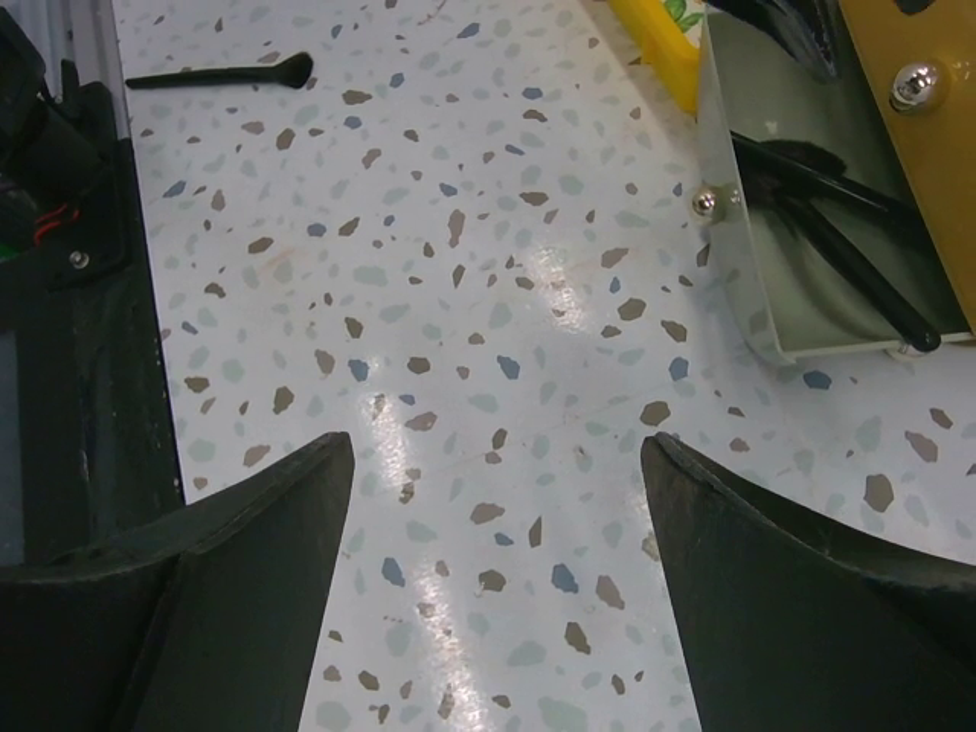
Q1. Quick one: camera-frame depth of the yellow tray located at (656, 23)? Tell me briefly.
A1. About 390 millimetres from the camera.

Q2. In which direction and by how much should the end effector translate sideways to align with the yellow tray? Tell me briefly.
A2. 104 millimetres to the right, approximately.

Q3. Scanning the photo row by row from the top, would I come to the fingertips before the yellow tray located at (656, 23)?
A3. No.

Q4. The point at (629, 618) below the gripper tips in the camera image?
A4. Yes.

